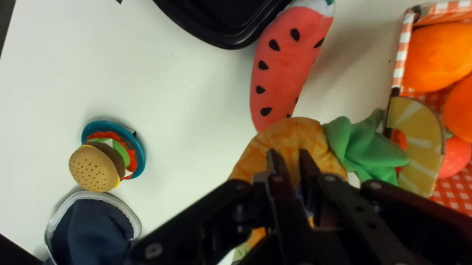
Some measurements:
Input: Report x, y, z in cm for the plush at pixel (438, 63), relative to the camera, with axes x right, y down, z forward.
Output: (15.1, -5.3, 20.4)
Input: how far is the burger toy from the camera along each axis (x right, y down, z forward)? give three numbers in cm.
Output: (-16.2, 3.4, 33.7)
